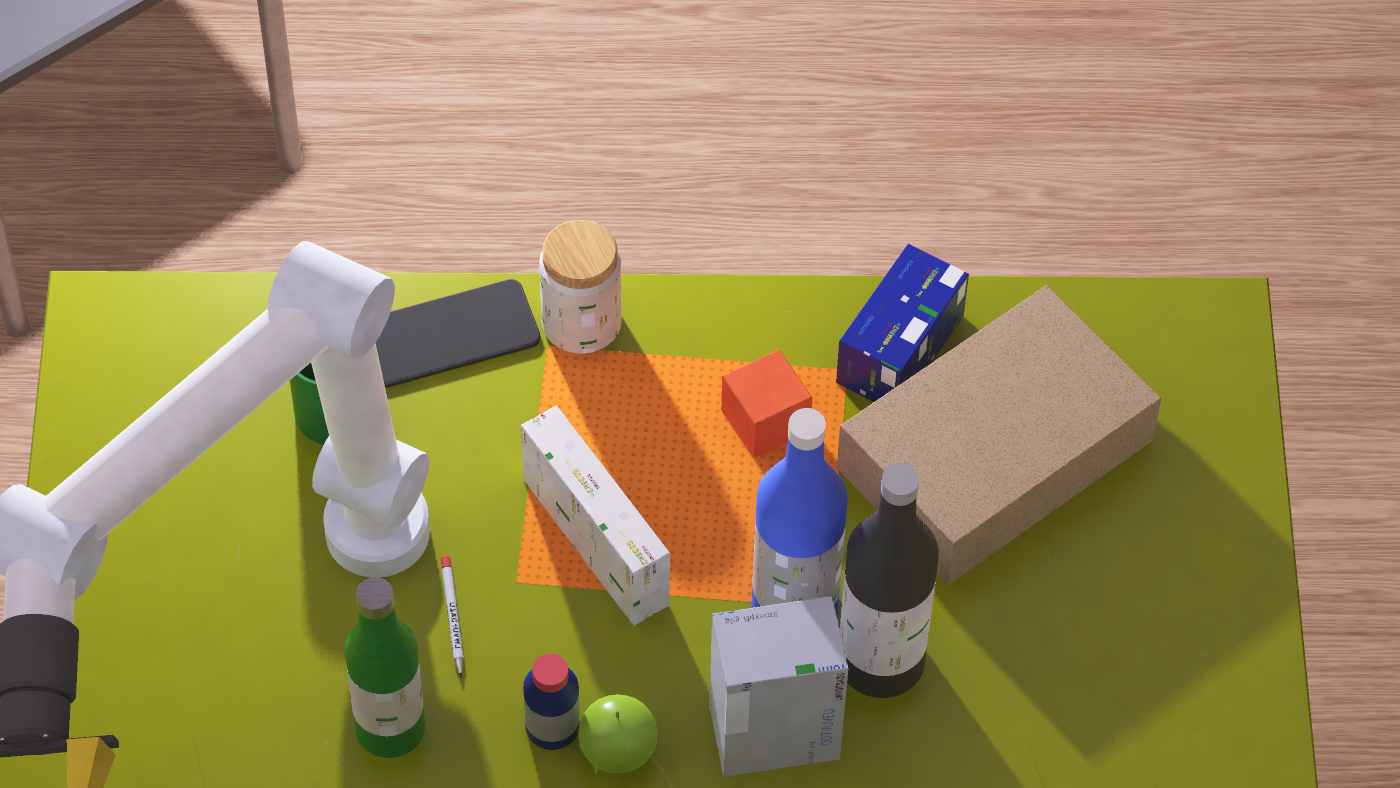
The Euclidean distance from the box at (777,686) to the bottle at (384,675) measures 0.32 m.
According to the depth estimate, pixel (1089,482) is 3.45 m from the camera.
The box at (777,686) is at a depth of 3.17 m.
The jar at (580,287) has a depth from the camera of 3.43 m.
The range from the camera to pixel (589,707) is 3.28 m.
